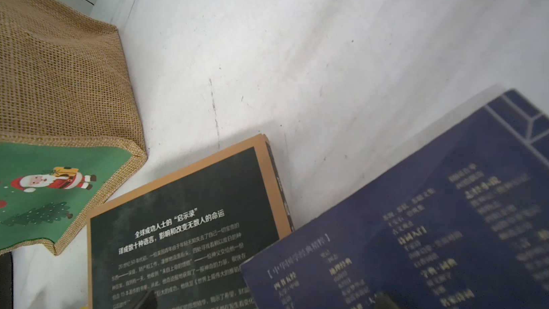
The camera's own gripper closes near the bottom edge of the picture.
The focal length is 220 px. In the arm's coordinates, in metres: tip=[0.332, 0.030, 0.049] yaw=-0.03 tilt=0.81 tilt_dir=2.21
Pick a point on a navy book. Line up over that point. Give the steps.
Navy book: at (438, 236)
Where the gripper would land: (275, 297)
Gap right in the picture ≈ 0.062 m
Gap up in the picture ≈ 0.029 m
Picture right, in the arm's axes = (cos(yaw), sin(yaw)) = (cos(-0.03), sin(-0.03)) = (1.000, -0.030)
Picture up, in the arm's axes = (-sin(yaw), cos(yaw)) = (0.030, 1.000)
Move = gap right · picture right + gap up · picture up = 0.062 · (1.000, -0.030) + 0.029 · (0.030, 1.000) = (0.063, 0.027) m
Goal = tip + move = (0.332, 0.030) + (0.063, 0.027) = (0.395, 0.057) m
Length of the move = √(0.063² + 0.027²) = 0.069 m
Lined up to begin with (within 0.02 m)? 0.069 ≥ 0.02, so no
